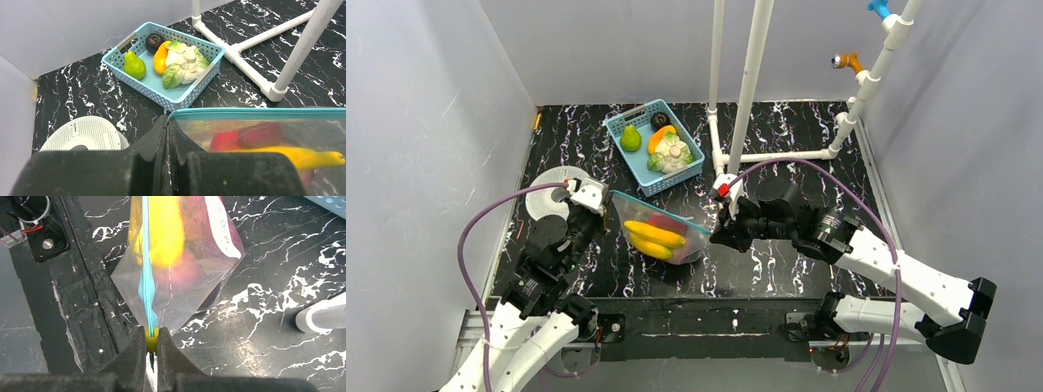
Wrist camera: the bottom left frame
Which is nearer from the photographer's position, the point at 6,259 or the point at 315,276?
the point at 315,276

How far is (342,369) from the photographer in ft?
1.125

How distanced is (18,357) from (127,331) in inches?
7.74

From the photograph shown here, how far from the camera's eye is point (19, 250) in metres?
0.423

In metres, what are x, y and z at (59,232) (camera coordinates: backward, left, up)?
(-0.418, 0.203, 0.110)

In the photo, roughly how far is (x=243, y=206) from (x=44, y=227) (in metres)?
0.349

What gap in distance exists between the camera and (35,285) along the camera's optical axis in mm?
407

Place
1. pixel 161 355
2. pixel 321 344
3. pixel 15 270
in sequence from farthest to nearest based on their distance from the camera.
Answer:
pixel 15 270 > pixel 321 344 > pixel 161 355

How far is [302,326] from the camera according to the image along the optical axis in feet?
1.086

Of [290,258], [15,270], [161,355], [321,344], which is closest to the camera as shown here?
[161,355]

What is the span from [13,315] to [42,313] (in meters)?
0.057

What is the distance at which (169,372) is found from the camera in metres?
0.079

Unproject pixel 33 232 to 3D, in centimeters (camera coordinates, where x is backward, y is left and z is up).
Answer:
(-42.3, 25.6, 11.2)

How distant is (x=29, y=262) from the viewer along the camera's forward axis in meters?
0.417

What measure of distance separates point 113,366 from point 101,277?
0.337m

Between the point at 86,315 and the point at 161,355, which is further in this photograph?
the point at 86,315

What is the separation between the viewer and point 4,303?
0.406m

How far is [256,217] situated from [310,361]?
0.231 m

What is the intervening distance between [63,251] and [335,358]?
0.457 m

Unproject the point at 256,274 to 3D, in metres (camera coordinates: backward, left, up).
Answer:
(-0.378, -0.127, 0.029)

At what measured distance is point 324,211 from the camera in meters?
0.387

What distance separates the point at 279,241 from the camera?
1.261 feet
